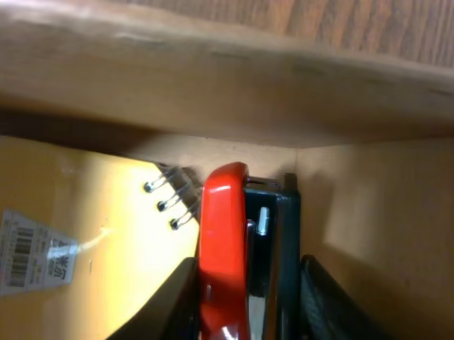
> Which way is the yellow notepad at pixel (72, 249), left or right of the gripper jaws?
left
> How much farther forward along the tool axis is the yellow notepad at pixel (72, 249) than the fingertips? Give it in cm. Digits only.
1.8
